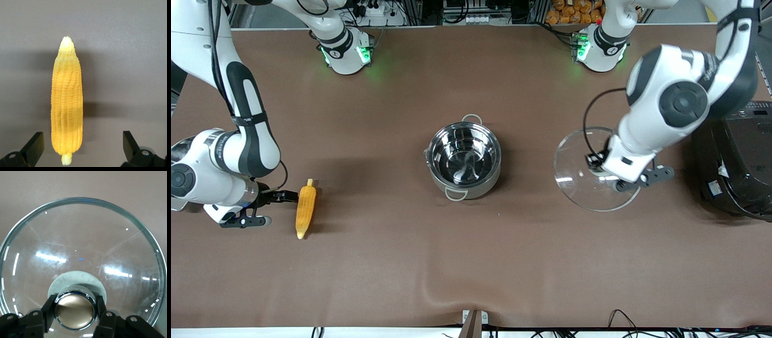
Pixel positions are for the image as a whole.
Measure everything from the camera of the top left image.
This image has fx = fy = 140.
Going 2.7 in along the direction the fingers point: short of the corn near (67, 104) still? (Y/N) N
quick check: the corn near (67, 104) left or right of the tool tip left
